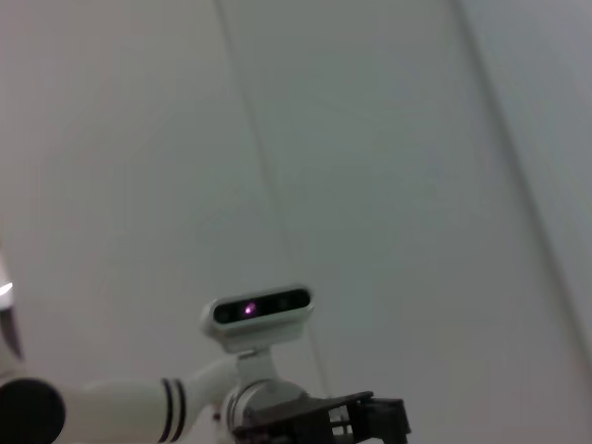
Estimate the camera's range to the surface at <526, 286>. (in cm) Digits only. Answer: 85.0
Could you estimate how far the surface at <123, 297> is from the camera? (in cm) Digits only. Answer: 77.1
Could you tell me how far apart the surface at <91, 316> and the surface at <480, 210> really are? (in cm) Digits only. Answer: 53.6
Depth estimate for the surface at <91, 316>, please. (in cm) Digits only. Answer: 76.2
